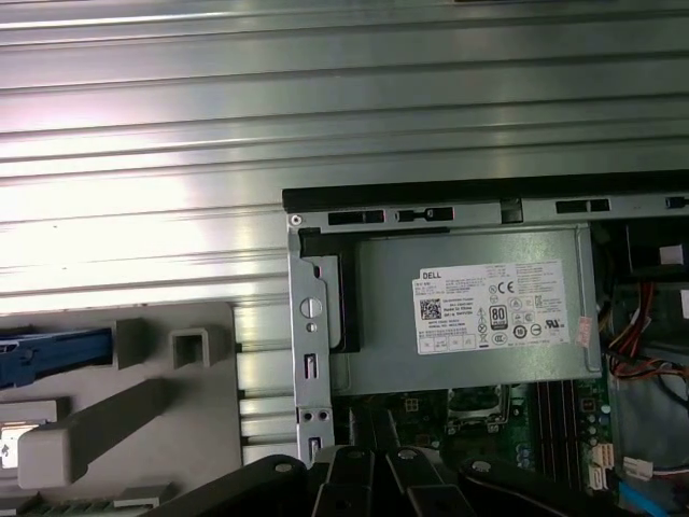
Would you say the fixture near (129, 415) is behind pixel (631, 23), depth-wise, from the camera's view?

no

